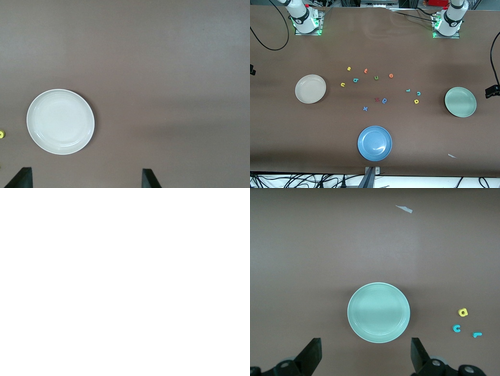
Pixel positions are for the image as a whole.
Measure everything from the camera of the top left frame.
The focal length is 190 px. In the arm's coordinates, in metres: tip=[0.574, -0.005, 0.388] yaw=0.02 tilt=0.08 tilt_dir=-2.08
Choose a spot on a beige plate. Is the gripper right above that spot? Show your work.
Beige plate: at (60, 122)
Where the gripper would land: (101, 100)
Offset right in the picture: about -0.123 m
Offset up in the picture: about -0.064 m
Picture right, in the arm's axes = (cos(yaw), sin(yaw)) = (cos(0.02), sin(0.02)) = (1.000, 0.020)
Picture up, in the arm's axes = (-sin(yaw), cos(yaw)) = (-0.020, 1.000)
Move = offset right * picture right + offset up * picture up = -0.123 * (1.000, 0.020) + (-0.064) * (-0.020, 1.000) = (-0.122, -0.066) m
Target = tip + move = (0.574, -0.005) + (-0.122, -0.066) = (0.452, -0.071) m
Length of the move = sqrt((-0.122)^2 + (-0.066)^2) = 0.139 m
Lined up (within 0.02 m)? 0.139 >= 0.02, so no
